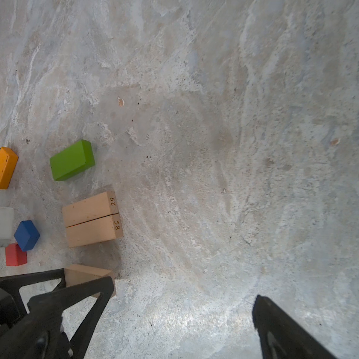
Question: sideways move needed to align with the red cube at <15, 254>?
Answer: left 205 millimeters

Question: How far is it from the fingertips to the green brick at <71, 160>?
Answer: roughly 204 millimeters

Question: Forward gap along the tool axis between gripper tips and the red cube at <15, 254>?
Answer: roughly 170 millimeters

